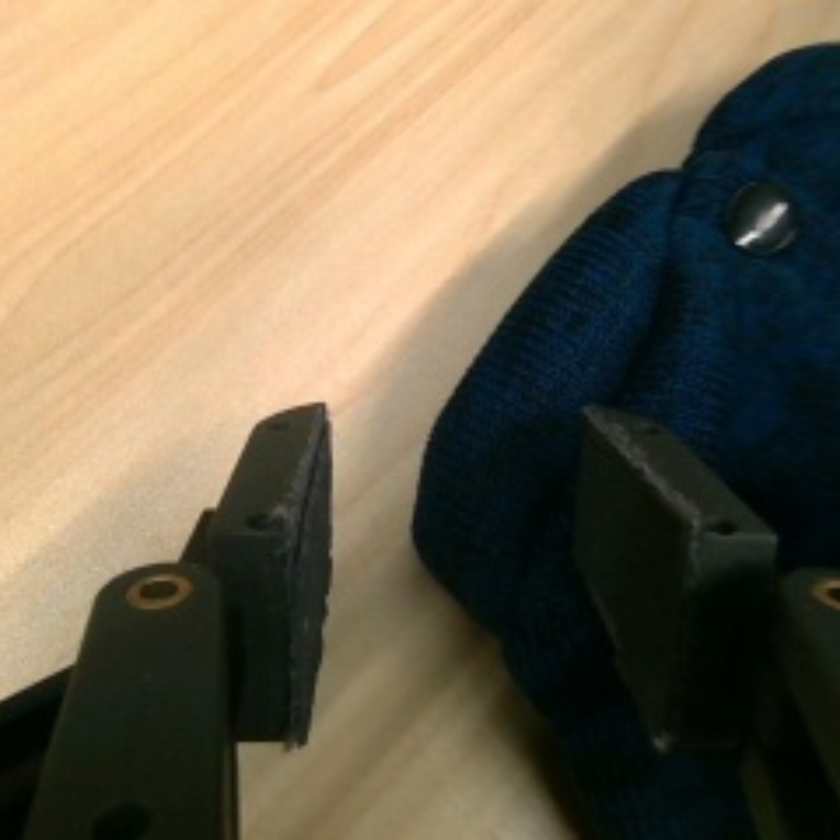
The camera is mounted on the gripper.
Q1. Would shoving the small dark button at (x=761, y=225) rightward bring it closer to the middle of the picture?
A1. no

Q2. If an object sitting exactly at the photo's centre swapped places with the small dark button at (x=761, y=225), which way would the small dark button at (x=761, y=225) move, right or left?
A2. left

